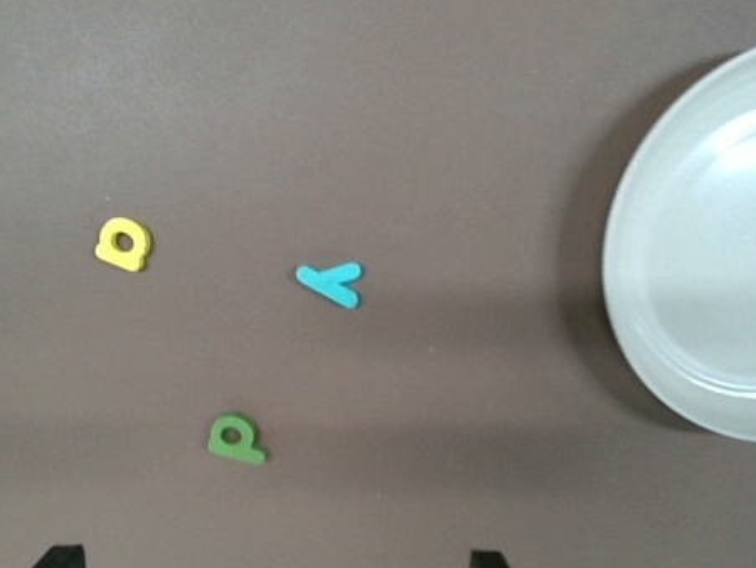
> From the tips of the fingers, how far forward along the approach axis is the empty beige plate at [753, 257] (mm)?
174
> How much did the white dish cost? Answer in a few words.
Can't tell from the photo.
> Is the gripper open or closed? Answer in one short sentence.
The gripper is open.
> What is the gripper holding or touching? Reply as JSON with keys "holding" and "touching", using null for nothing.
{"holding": null, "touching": null}
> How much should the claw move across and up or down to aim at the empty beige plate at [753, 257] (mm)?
231 to the right; 76 up
